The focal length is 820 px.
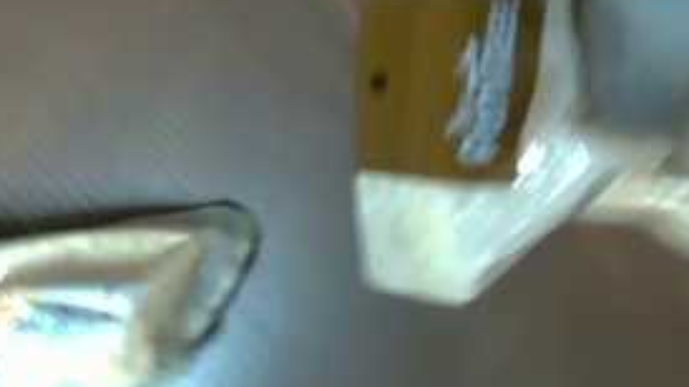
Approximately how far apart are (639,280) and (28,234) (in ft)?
0.769

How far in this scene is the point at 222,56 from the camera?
0.309 meters

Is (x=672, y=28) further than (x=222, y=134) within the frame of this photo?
No

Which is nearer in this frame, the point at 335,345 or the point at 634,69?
the point at 634,69

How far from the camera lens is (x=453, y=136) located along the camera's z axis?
0.271 meters

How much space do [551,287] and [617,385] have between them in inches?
1.69

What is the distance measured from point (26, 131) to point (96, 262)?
2.73 inches

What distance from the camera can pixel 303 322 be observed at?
1.043 feet

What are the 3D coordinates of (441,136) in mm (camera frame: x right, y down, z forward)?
(31, -19, 274)

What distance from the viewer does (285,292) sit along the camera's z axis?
317 mm

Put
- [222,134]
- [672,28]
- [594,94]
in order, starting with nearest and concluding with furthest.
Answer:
[594,94]
[672,28]
[222,134]

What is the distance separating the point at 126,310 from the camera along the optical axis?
0.276 meters

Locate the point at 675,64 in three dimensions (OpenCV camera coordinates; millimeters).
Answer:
(109, -43, 280)

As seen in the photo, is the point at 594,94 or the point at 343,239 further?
the point at 343,239

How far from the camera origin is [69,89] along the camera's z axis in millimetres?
315

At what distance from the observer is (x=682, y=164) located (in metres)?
0.276

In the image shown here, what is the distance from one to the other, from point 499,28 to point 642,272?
10.7 cm

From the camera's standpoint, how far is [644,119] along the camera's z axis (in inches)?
10.72

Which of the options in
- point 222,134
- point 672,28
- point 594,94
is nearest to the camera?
point 594,94

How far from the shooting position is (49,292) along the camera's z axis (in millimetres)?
277

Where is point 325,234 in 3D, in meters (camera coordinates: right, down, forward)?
(-0.008, 0.015, 0.314)

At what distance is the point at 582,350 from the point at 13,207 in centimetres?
22.6

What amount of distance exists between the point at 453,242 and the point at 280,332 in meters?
0.084
